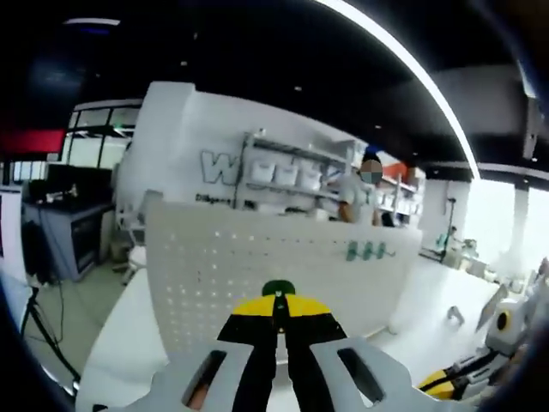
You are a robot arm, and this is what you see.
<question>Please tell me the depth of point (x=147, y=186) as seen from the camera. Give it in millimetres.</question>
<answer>1984 mm.</answer>
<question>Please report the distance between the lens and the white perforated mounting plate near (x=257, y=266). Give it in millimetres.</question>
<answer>283 mm.</answer>
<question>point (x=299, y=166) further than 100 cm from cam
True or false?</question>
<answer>True.</answer>
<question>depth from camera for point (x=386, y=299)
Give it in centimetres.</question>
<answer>43.3 cm.</answer>
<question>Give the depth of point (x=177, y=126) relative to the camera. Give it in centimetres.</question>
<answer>201.8 cm.</answer>
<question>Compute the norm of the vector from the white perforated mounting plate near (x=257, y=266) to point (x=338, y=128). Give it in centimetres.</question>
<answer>341.1 cm.</answer>
